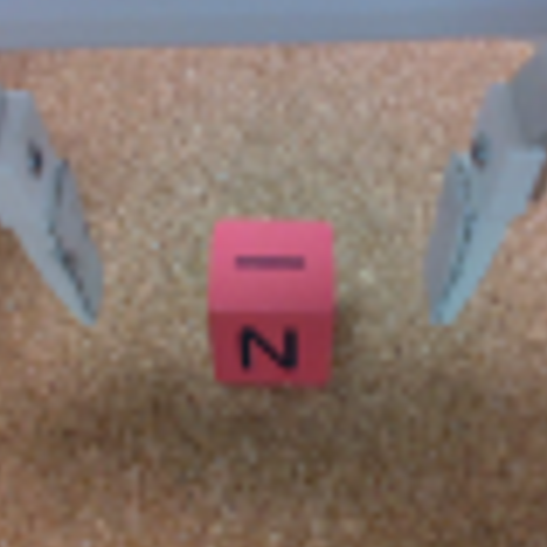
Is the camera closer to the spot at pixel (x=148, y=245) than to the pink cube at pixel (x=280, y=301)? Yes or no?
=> no
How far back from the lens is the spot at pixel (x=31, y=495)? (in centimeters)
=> It's roughly 19.1 cm from the lens.
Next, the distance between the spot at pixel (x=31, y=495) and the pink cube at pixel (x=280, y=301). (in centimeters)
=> That's roughly 8.3 cm.
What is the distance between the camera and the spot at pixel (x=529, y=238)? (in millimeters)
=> Looks like 245 mm.
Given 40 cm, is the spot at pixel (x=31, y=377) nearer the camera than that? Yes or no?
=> yes
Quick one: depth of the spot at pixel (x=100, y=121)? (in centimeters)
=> The depth is 28.4 cm.
